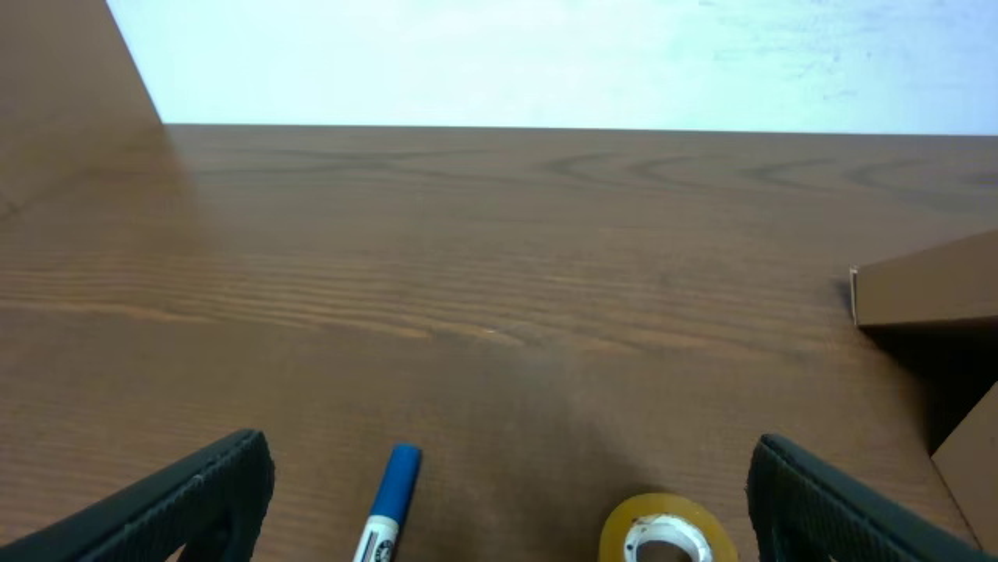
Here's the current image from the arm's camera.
1. If this photo were flipped horizontally, which side of the tape roll at (663, 517) would the marker at (390, 508) appear on, right or left?
Right.
2. If the box drawn around the marker at (390, 508) is expanded until it covers the tape roll at (663, 517) too, which vertical edge of the box stays where it was, the right or left one?
Left.
